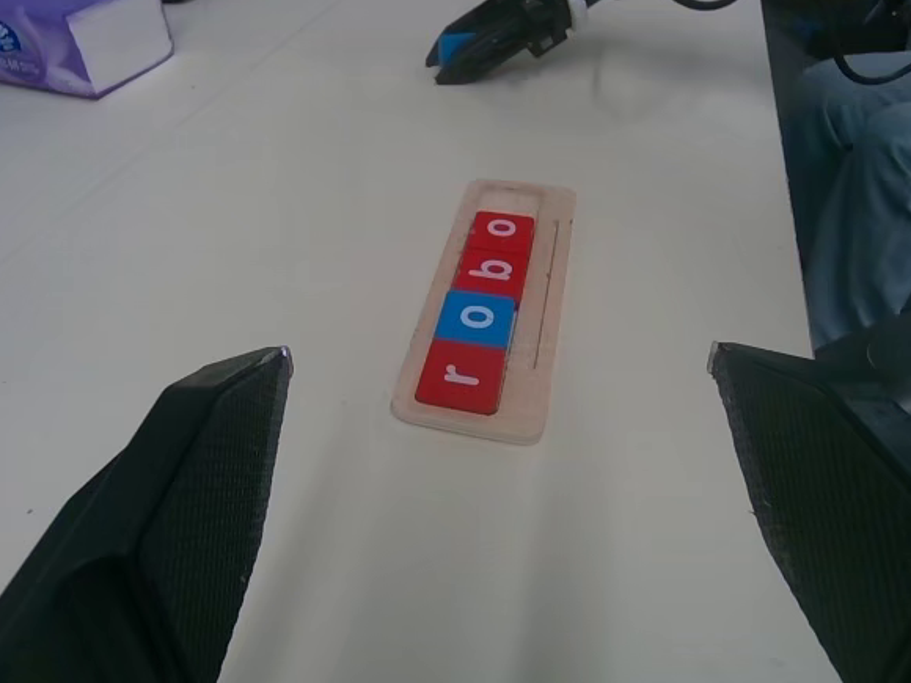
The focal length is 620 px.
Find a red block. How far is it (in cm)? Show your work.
Location: (462, 376)
Endpoints: (423, 369), (501, 383)
Span in pixels = √((501 - 423)² + (383 - 369)²) = 79 px
True span ≈ 2.8 cm
Distance = focal length × true span / span in pixels = 620 × 2.8 / 79 = 22.0 cm
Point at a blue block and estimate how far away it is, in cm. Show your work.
Location: (473, 317)
Endpoints: (441, 313), (513, 324)
Span in pixels = √((513 - 441)² + (324 - 313)²) = 73 px
True span ≈ 2.8 cm
Distance = focal length × true span / span in pixels = 620 × 2.8 / 73 = 23.8 cm
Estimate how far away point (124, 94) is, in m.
0.393
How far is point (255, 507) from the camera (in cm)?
8.6
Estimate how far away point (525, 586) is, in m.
0.173
